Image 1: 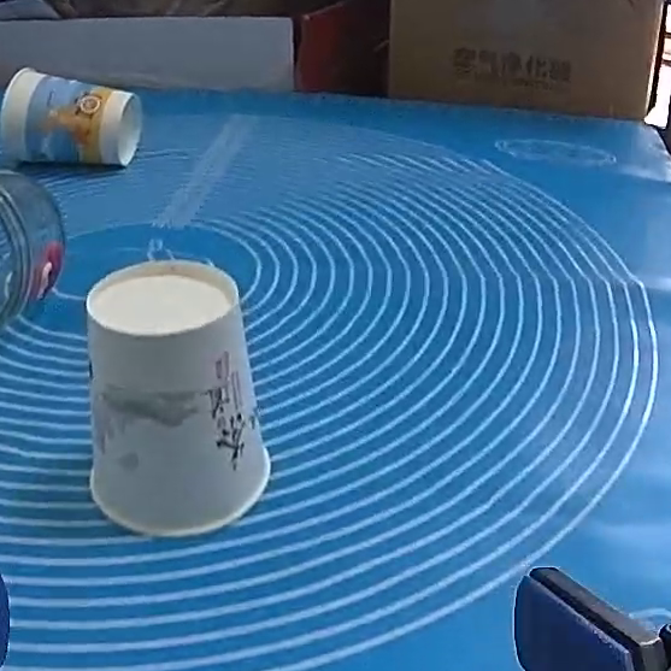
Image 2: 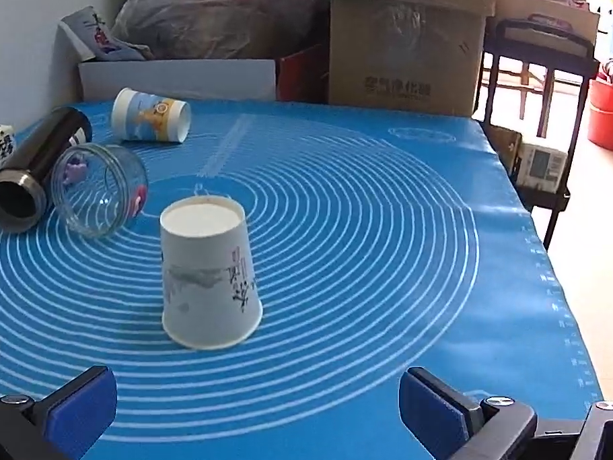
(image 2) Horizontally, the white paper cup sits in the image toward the left.
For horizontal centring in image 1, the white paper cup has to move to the right.
